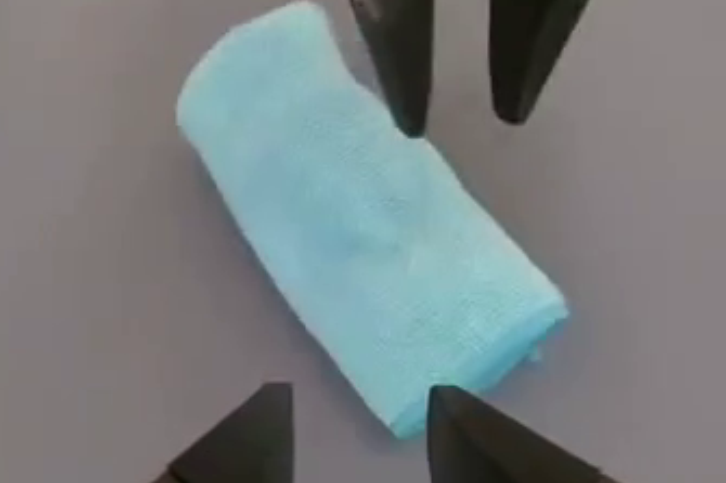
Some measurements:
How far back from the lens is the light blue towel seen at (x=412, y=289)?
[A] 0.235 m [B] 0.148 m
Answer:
[A] 0.235 m
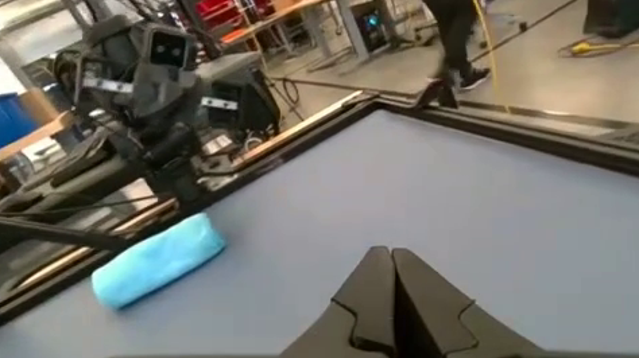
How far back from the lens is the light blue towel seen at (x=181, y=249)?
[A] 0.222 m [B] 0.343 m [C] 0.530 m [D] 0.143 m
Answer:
[C] 0.530 m
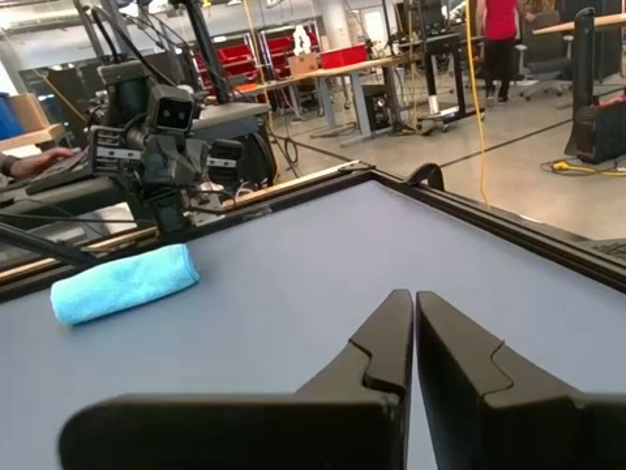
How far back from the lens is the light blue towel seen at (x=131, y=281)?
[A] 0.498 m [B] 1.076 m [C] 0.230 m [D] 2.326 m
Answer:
[A] 0.498 m
